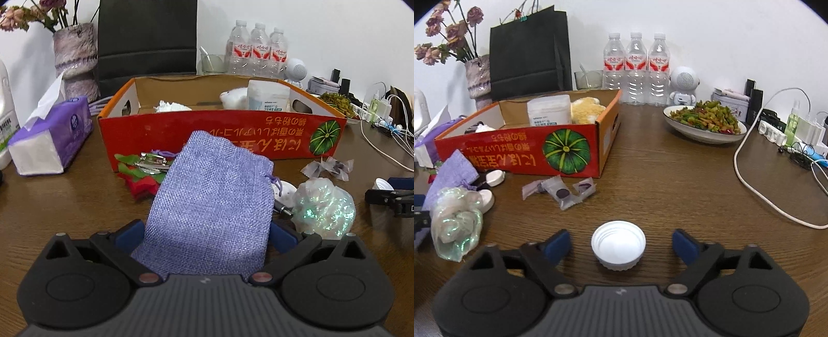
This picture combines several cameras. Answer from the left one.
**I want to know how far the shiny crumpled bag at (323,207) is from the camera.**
12.2 cm.

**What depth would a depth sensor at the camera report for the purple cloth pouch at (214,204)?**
14.1 cm.

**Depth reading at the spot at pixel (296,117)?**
20.8 cm.

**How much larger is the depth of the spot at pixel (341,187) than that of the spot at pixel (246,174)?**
4.6 cm.

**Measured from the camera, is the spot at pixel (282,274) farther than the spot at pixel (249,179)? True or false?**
False.

